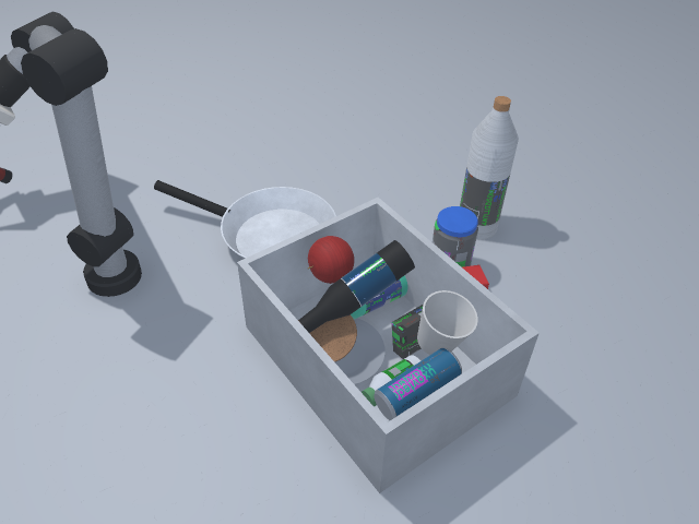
Give me the depth of the surface at (3, 362). Measure in millimetres. Digits only. Answer: 1163
Is the jar near (457, 234) out past 2000 mm from the camera? Write 1 for yes and 0 for no. Answer: 0
How far would I have to move to get from the surface at (181, 520) to the cup near (446, 320) in a straight line? Measure in millimetres. Digits only. Answer: 505
What depth does the camera see the can near (417, 383) at? Measure in millimetres. Digits only. Answer: 975
How far back from the lens is the cup near (446, 320)? Measure in millimetres. Digits only. Answer: 1085
Looking at this photo, what's the depth of the bottle near (359, 285)? Measure in millimetres. Digits only. Answer: 1106
Distance of the surface at (389, 296) from the lens? Measure in millimetres. Digits only. Answer: 1222
From this vantage point, how far off is the surface at (181, 520)? Measure in millimetres. Digits only. Answer: 970
